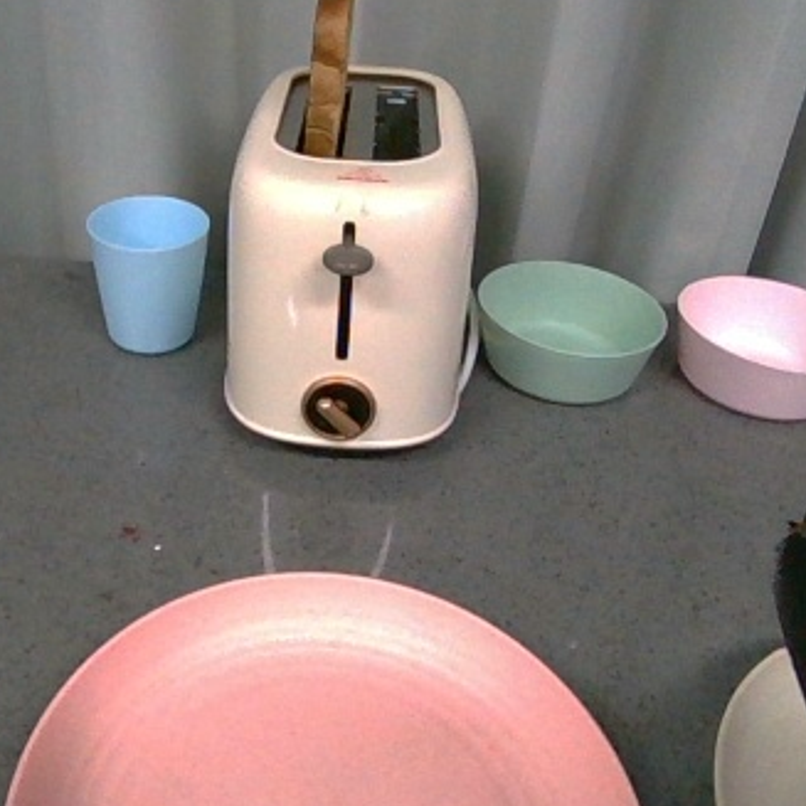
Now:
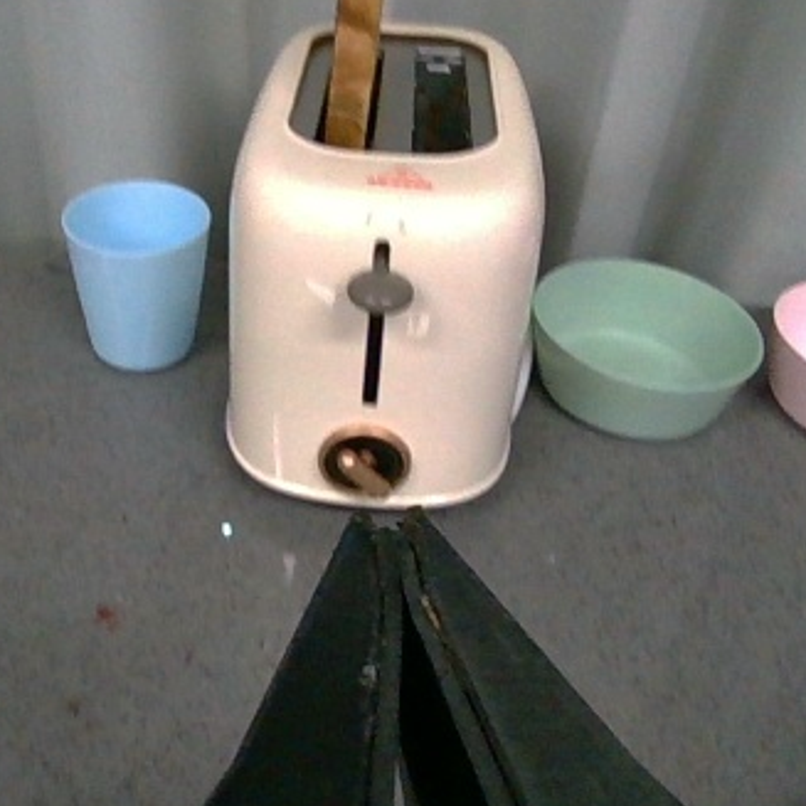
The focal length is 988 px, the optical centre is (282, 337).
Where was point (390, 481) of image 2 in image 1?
[360, 424]
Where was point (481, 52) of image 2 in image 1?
[430, 87]
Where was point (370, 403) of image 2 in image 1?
[343, 357]
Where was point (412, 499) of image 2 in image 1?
[378, 441]
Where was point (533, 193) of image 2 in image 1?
[469, 188]
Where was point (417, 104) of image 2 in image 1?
[378, 129]
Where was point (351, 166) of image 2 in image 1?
[325, 168]
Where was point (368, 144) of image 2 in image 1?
[338, 154]
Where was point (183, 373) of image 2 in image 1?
[187, 355]
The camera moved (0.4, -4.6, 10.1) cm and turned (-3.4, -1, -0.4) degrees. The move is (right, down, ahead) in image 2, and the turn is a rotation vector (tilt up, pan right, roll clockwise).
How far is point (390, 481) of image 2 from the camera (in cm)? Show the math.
In image 1: (360, 424)
Lens distortion: small
Without the rotation = (360, 424) rotated by (3.4, 1, 0.4) degrees = (377, 366)
Parallax in y = 366 - 481 = -115 px
Pixels from centre = 366 - 337 = 29 px
Depth = (focal length * move down - pixels from centre * move ahead) / parallax = (988 * (-4.6) - 29 * 10.1) / (-115) = (-4544.8 - 292.9) / (-115) = -4837.7 / (-115) = 42.1 cm
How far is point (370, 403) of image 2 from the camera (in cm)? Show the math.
In image 1: (343, 357)
Lens distortion: small
Without the rotation = (343, 357) rotated by (3.4, 1, 0.4) degrees = (360, 299)
Parallax in y = 299 - 403 = -104 px
Pixels from centre = 299 - 337 = -38 px
Depth = (focal length * move down - pixels from centre * move ahead) / parallax = (988 * (-4.6) - (-38) * 10.1) / (-104) = (-4544.8 - (-383.8)) / (-104) = -4161 / (-104) = 40.0 cm
